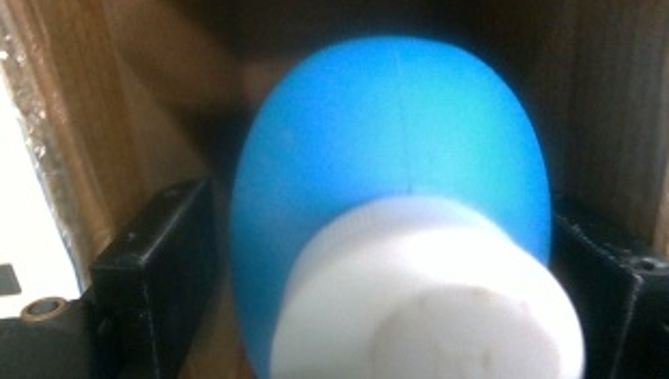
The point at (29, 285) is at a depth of 28.0 centimeters.
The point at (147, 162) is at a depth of 8.6 centimeters.
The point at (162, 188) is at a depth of 9.1 centimeters.
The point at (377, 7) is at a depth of 21.5 centimeters.
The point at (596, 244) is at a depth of 7.2 centimeters.
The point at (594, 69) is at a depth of 9.2 centimeters.
